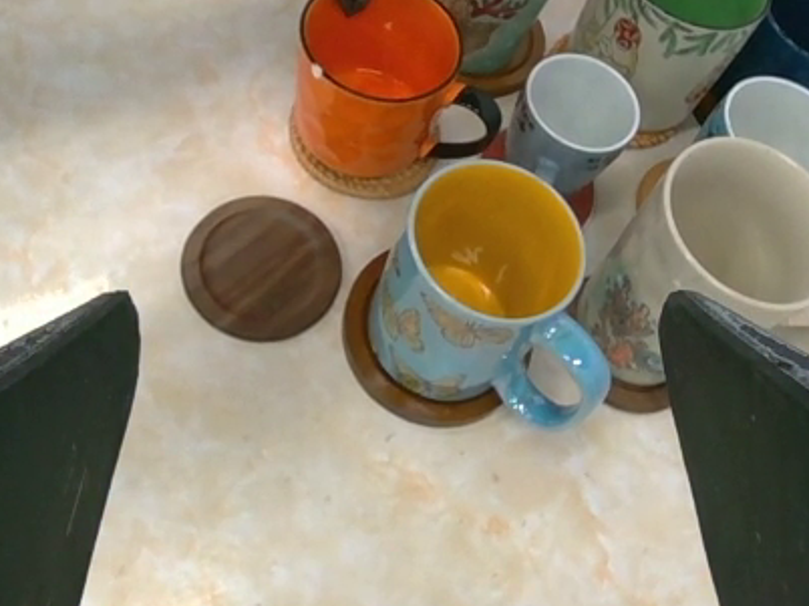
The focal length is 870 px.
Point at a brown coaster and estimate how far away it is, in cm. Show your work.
Location: (260, 260)
Edge pixels: (182, 269), (341, 269)
Apparent size = 341 − 182 = 159 px
Real size ≈ 8.9 cm
Depth = focal length × real size ÷ apparent size = 870 × 8.9 ÷ 159 = 48.7 cm
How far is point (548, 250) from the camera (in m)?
0.426
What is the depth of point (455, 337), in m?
0.397
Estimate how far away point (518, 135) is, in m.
0.510
